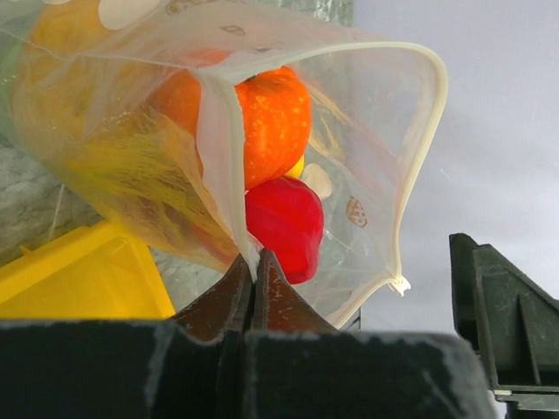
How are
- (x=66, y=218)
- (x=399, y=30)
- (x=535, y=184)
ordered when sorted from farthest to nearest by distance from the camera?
(x=399, y=30), (x=535, y=184), (x=66, y=218)

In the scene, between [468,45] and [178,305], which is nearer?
[178,305]

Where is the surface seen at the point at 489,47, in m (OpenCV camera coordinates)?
(0.254, -0.196, 0.455)

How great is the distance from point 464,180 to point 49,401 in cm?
55.4

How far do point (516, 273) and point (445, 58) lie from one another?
36.6 cm

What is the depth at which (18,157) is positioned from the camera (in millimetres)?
257

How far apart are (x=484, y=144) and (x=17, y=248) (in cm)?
51.4

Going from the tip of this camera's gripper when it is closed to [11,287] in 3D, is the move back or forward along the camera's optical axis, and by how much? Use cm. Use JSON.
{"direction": "forward", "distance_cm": 6.2}

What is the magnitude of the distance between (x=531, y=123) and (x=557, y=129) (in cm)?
2.7

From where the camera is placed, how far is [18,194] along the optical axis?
26.0 centimetres

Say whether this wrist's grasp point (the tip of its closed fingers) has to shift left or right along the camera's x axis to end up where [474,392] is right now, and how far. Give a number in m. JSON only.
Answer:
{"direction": "right", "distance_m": 0.023}

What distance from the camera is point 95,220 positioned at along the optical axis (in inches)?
11.98

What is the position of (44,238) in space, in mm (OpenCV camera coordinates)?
(-175, 22, 278)

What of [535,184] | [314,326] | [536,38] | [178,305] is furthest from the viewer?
[535,184]

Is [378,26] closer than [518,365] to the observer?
No

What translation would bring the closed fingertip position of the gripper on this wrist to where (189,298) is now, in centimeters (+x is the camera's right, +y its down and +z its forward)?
(-8.6, 7.5, 24.3)

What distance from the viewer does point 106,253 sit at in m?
0.30

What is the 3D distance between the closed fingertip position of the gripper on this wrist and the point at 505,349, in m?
0.17

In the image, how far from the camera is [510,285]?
0.22 m

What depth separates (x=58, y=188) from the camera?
0.918 feet

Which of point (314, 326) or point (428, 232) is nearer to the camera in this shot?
point (314, 326)

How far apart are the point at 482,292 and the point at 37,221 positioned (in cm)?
30.5

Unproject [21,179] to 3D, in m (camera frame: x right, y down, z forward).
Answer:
(-0.181, -0.021, 0.260)

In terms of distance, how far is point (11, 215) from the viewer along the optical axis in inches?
10.19

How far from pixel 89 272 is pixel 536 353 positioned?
12.54 inches

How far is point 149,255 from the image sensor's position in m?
0.28

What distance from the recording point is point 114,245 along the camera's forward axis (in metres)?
0.28
